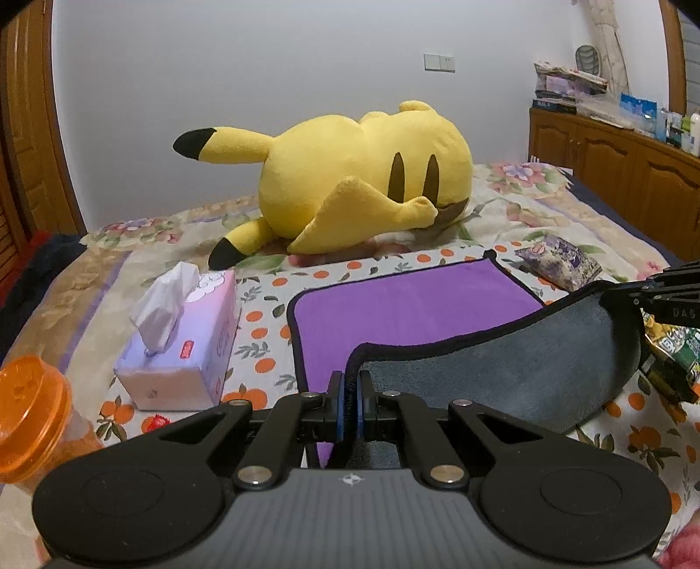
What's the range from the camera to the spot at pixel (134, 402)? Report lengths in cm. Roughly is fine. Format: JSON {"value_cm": 26}
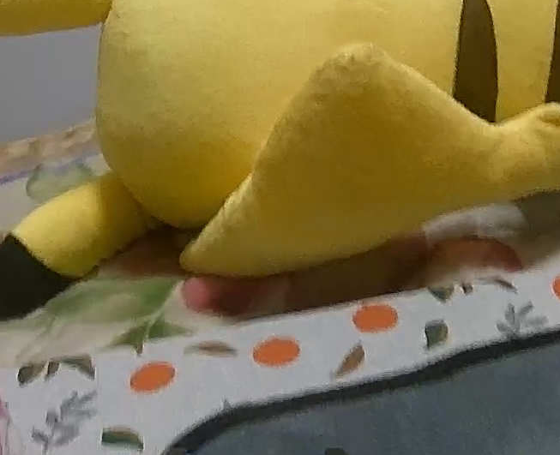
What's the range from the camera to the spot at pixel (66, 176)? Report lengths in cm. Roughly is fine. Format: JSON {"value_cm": 57}
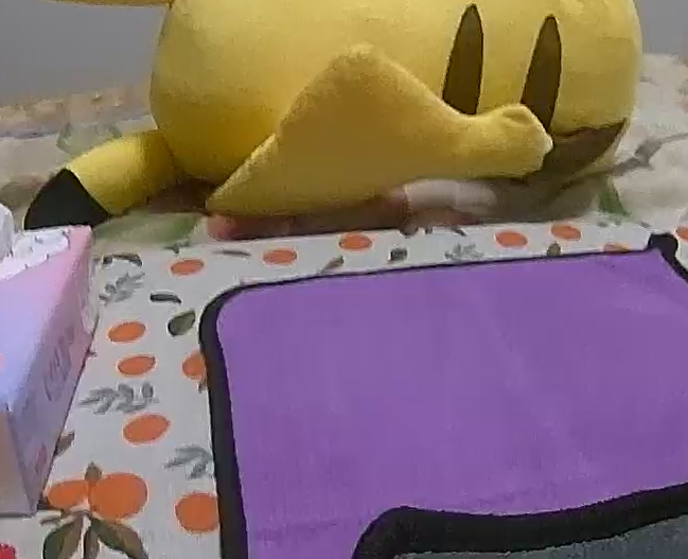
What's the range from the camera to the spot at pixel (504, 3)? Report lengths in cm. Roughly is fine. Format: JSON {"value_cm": 55}
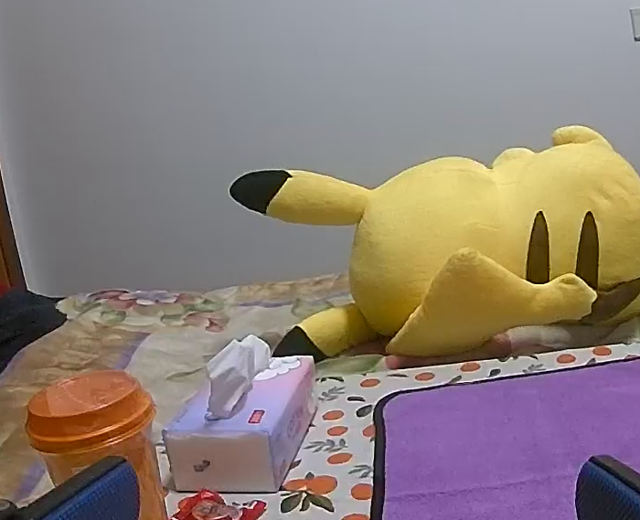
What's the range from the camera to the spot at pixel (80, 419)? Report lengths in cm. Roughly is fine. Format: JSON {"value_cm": 37}
